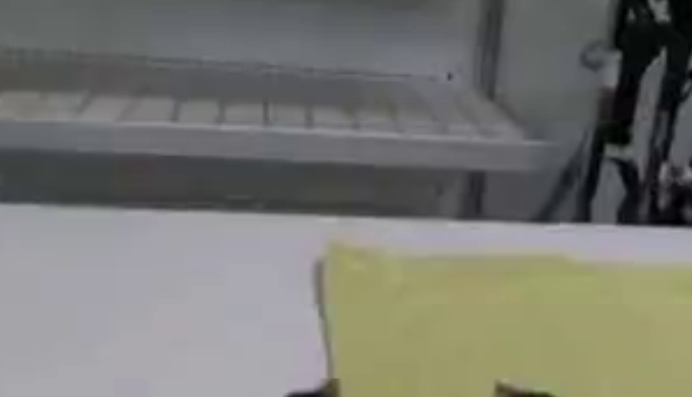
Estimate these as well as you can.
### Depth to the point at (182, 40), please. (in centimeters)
Around 125.9 centimeters

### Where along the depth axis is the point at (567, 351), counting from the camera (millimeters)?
Around 364 millimeters

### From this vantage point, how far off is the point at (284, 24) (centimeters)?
Around 126.5 centimeters

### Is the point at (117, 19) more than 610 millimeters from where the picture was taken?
Yes

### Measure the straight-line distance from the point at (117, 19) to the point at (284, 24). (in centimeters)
Around 26.4 centimeters

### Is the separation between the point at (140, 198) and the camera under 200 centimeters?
Yes

